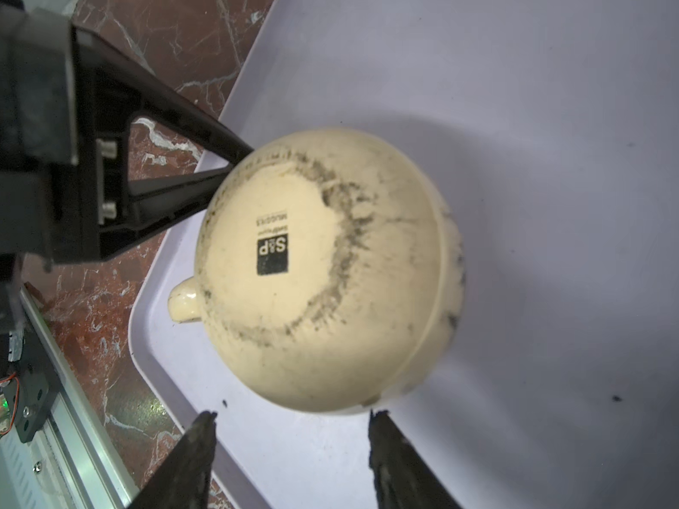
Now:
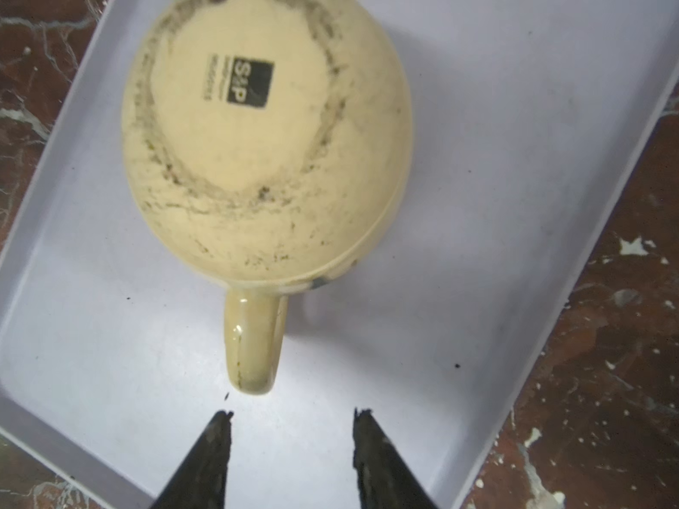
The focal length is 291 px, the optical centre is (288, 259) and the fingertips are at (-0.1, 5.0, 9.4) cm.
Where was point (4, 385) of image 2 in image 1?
[151, 344]
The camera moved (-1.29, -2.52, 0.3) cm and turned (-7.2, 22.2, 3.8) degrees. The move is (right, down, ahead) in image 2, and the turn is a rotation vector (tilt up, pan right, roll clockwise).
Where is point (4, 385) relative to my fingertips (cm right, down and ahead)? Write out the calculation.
In image 1: (151, 344)
Lens distortion: small
Corrected for the turn = (151, 344) rotated by (7.2, -22.2, -3.8) degrees = (-11, 341)
Parallax in y = 341 - 385 = -44 px
Pixels from centre = 341 - 259 = 82 px
Depth = (focal length · move down - pixels from centre · move ahead) / parallax = (291 · (-2.52) - 82 · 0.3) / (-44) = (-733.32 - 24.6) / (-44) = -757.92 / (-44) = 17.2 cm
Right of the camera ≈ -16.8 cm
Down from the camera ≈ 7.0 cm
From the fingertips = (right, down, depth) - fingertips = (-16.8, 7.0, 17.2) - (-0.1, 5.0, 9.4) = (-16.7, 2.0, 7.8) cm
Would closing now pinch that exact spot? no
